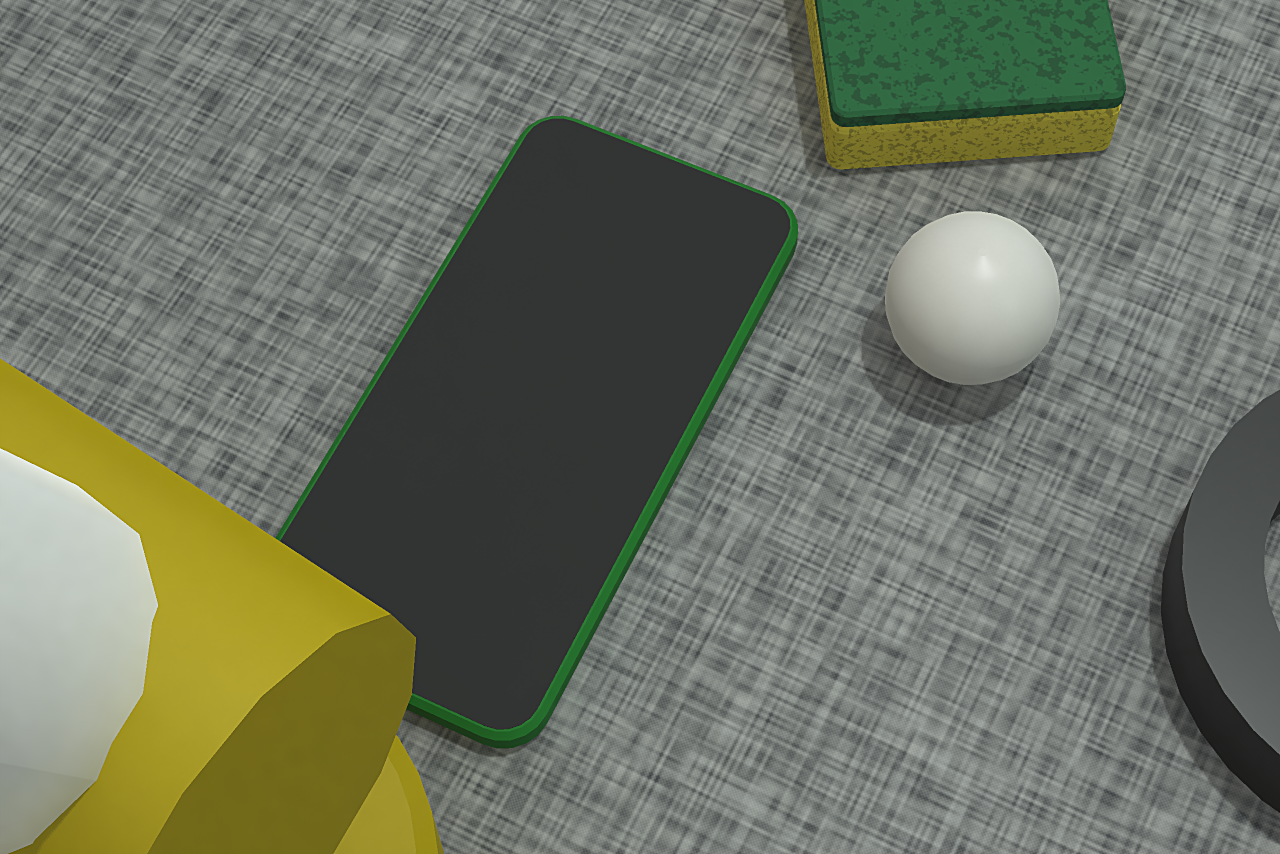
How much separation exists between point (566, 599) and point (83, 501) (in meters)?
0.190

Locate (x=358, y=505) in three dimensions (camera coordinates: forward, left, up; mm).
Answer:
(513, 64, -18)

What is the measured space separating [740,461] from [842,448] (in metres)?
0.024

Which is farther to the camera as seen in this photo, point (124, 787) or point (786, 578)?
point (786, 578)

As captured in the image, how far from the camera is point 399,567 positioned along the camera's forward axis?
19.92 inches

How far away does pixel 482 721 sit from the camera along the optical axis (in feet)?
1.604

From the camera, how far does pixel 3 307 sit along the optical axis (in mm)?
548

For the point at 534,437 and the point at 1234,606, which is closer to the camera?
the point at 1234,606

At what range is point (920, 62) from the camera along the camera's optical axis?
0.548 meters

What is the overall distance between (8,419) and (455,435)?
18.3cm

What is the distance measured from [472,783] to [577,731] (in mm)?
25

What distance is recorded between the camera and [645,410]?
523mm

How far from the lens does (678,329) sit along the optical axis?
53.3 cm

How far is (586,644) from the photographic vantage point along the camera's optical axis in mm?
502

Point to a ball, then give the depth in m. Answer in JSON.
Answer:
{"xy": [972, 298], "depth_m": 0.503}

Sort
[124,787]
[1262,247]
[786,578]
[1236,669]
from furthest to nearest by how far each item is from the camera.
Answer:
[1262,247], [786,578], [1236,669], [124,787]

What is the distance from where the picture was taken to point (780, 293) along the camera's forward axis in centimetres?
54.7

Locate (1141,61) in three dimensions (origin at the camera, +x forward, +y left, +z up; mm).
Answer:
(578, -127, 93)
